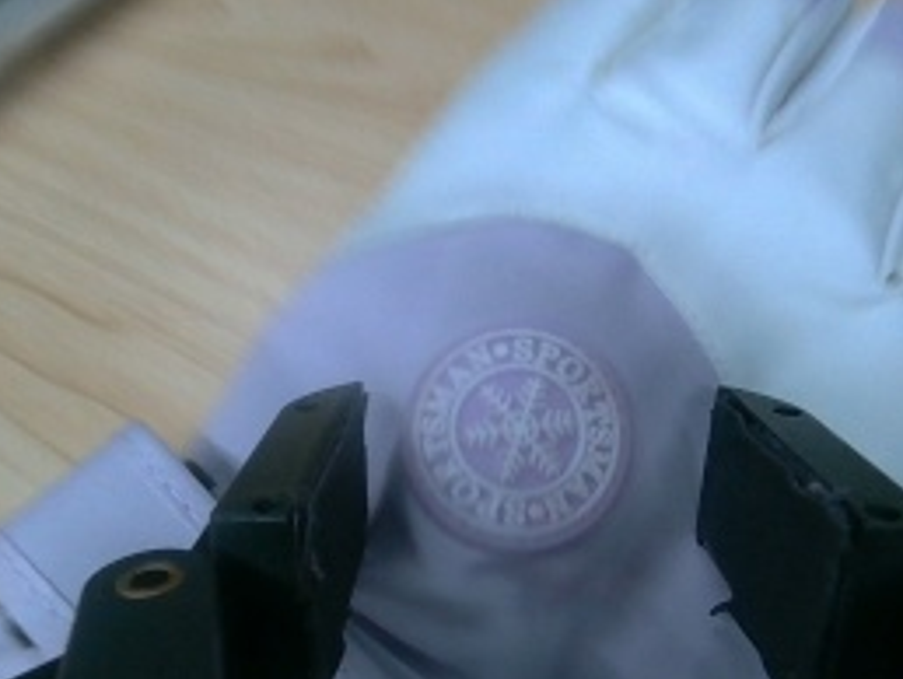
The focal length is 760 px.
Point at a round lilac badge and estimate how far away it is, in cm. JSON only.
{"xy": [519, 435], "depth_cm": 9.9}
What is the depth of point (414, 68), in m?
0.193
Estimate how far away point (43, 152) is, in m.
0.190
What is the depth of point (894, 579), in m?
0.068
